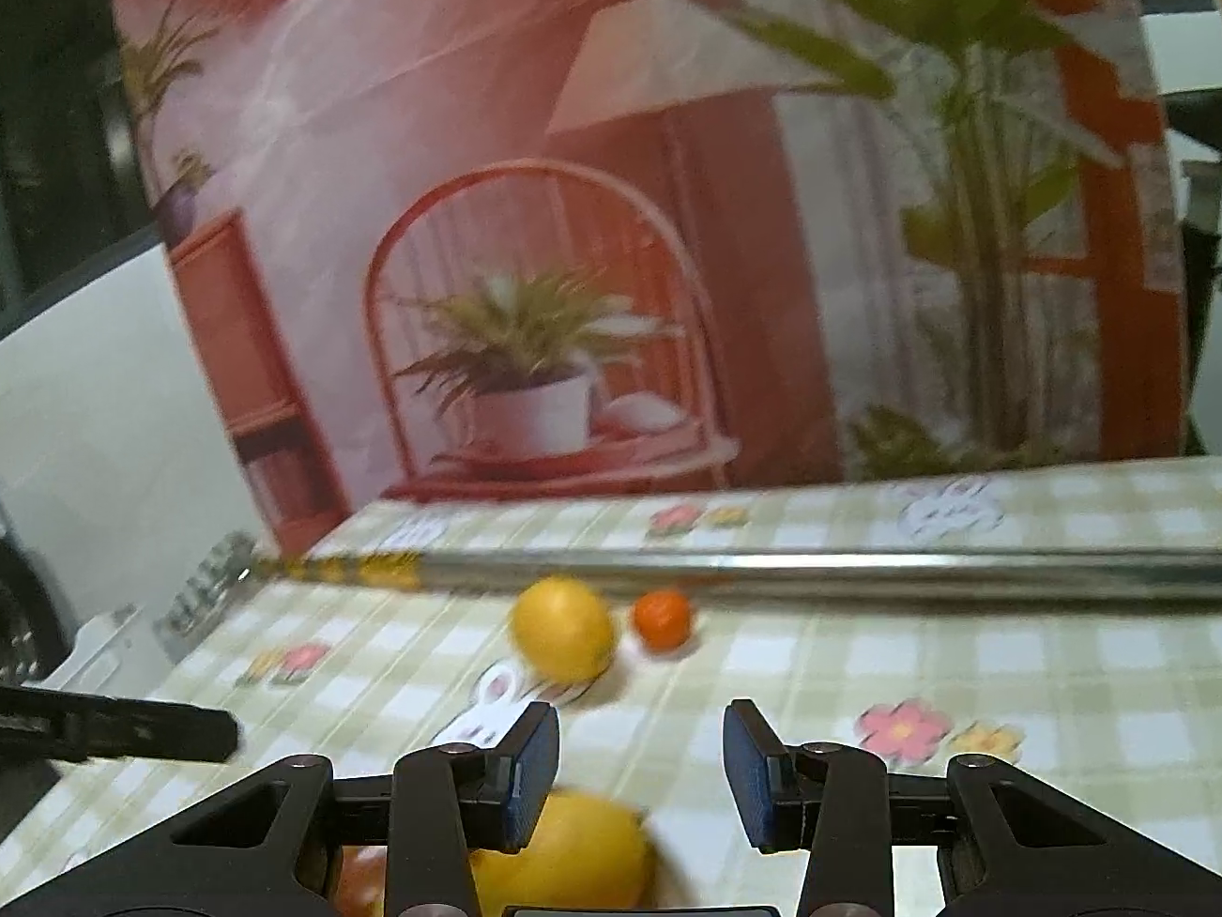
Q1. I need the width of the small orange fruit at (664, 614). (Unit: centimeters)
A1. 3.3 centimetres

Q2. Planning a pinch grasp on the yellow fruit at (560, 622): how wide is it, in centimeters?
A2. 6.1 centimetres

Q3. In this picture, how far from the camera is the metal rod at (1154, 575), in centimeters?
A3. 29.2 centimetres

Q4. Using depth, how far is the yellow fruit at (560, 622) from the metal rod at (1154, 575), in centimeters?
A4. 31.6 centimetres

